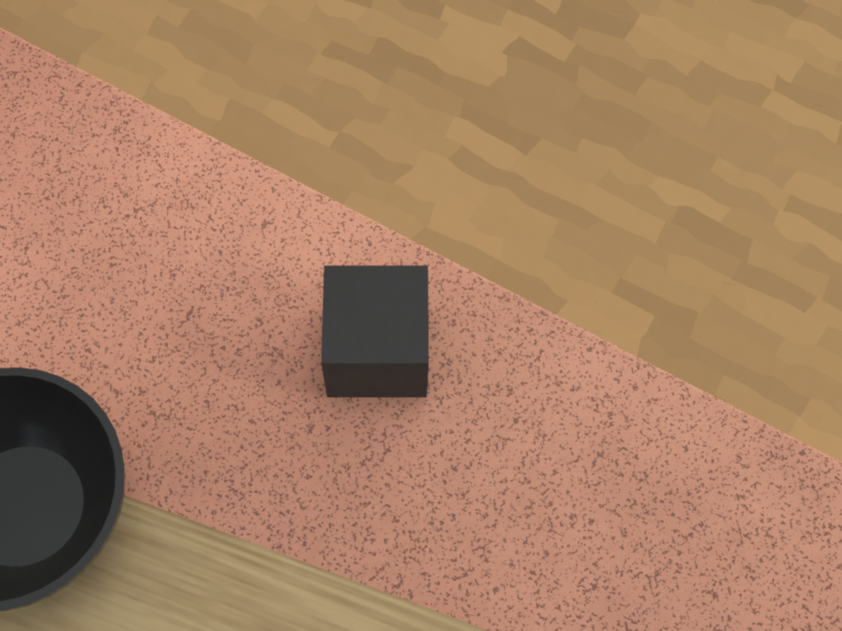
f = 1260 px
Does the cube at x=375, y=331 measure less than 2 centimeters from side to side? Format: JSON
Answer:
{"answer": false}
At what distance from the camera does the cube at x=375, y=331 appear in cm? Format: JSON
Answer:
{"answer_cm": 44.2}
